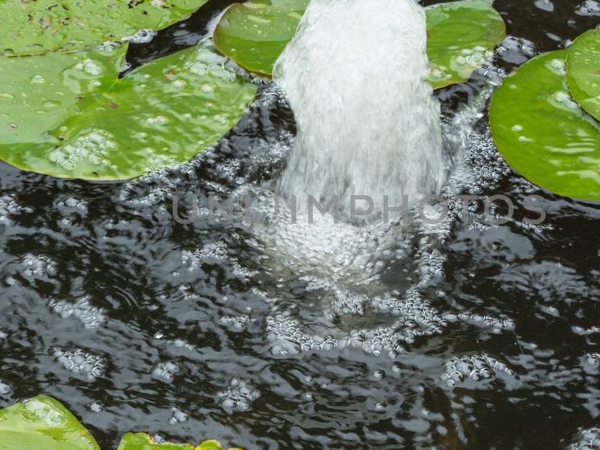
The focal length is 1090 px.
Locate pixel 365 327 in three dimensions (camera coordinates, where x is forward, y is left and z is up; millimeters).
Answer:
(2100, -126, -198)

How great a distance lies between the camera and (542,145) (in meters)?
2.39

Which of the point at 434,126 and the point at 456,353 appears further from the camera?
the point at 434,126

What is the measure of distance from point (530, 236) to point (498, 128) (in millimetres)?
302

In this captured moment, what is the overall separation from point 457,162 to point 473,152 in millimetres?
50

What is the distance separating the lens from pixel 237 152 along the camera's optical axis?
8.08ft

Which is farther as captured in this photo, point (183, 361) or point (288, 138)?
point (288, 138)

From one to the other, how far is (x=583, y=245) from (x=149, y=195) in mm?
919

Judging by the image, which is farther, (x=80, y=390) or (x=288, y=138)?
(x=288, y=138)

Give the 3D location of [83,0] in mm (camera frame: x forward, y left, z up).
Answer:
(2794, 546, 570)

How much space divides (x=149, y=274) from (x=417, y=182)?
2.03 feet

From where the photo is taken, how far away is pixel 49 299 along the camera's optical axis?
2.16m

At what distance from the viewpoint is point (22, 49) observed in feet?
8.67

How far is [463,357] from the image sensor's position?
2.04 metres

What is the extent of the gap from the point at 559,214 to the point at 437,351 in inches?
18.3

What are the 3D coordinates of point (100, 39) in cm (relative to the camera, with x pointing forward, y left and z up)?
(268, 49, 45)

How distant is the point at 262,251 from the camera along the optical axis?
89.2 inches

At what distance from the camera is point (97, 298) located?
2161mm

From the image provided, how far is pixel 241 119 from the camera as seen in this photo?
254 centimetres

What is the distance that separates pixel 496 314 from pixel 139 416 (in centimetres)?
70

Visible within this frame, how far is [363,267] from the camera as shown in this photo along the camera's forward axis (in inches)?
88.3
